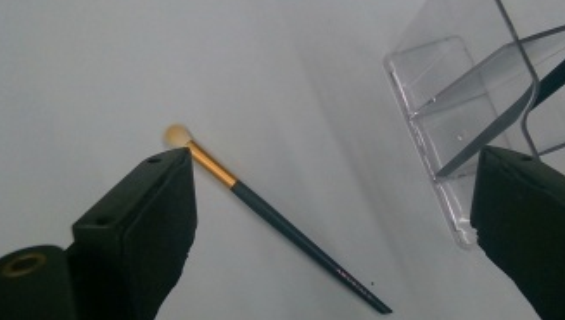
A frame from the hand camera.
Looking through the camera, point (140,279) is about 2.7 in away.
From where the picture was taken, point (396,51) is about 8.3 in away.
The depth of point (368,281) is 8.1 in.
The estimated depth of point (394,184) from the camera is 8.5 in.
The depth of the slim dark gold-banded makeup brush near (282,217) is 8.1 in.
The real-world distance between the slim dark gold-banded makeup brush near (282,217) and point (396,51) is approximately 4.5 in.
